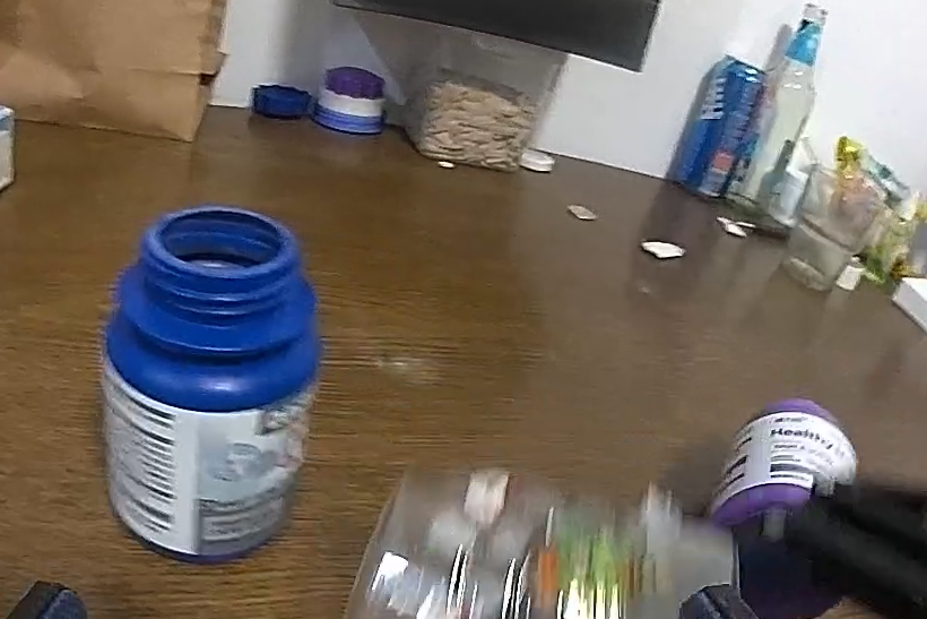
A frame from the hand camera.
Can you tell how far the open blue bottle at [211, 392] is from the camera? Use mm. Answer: 171 mm
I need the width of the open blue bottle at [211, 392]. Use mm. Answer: 57 mm
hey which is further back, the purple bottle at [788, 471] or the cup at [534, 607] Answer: the purple bottle
